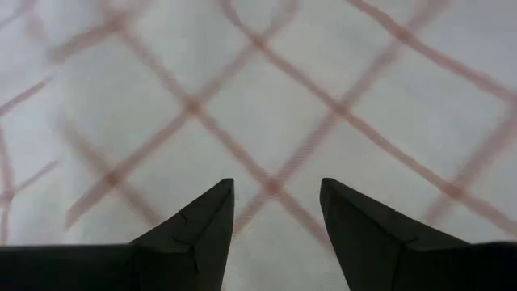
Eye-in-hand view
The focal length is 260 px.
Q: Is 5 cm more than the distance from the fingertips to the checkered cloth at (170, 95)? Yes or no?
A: No.
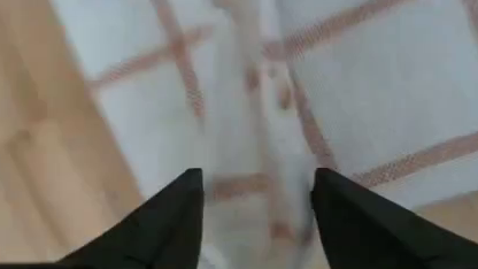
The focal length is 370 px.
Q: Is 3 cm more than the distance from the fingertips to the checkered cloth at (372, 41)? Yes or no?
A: No.
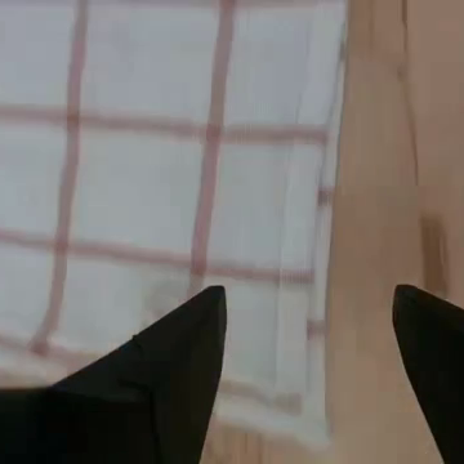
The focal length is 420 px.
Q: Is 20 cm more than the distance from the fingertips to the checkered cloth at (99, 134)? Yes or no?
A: Yes.
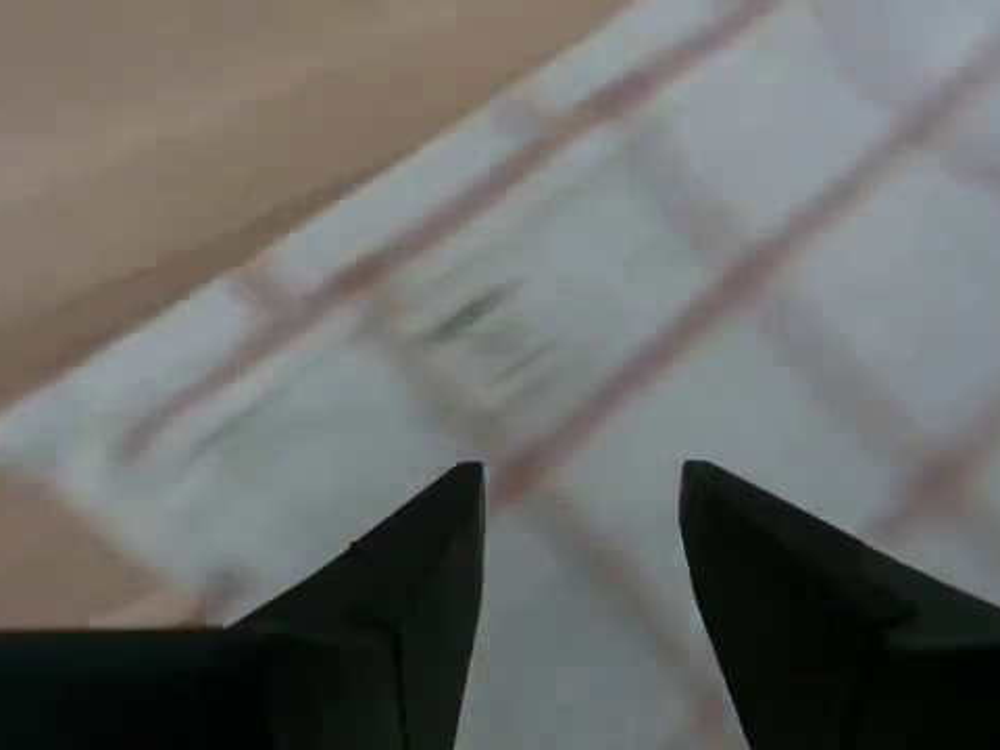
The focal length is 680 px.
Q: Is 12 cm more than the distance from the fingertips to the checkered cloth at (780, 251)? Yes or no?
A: Yes.
